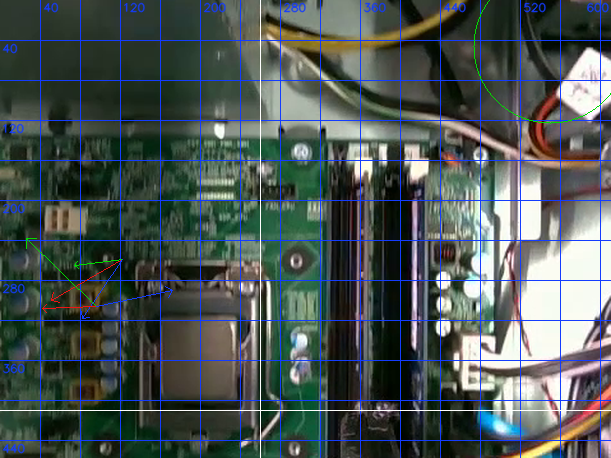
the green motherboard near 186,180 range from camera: 20.7 cm
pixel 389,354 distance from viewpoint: 19.6 cm
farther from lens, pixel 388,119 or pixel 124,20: pixel 388,119
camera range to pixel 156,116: 21.0 cm
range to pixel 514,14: 21.2 cm
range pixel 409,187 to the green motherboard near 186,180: 8.9 cm
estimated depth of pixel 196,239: 20.6 cm
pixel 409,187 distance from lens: 18.9 cm
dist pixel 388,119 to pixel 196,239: 9.4 cm
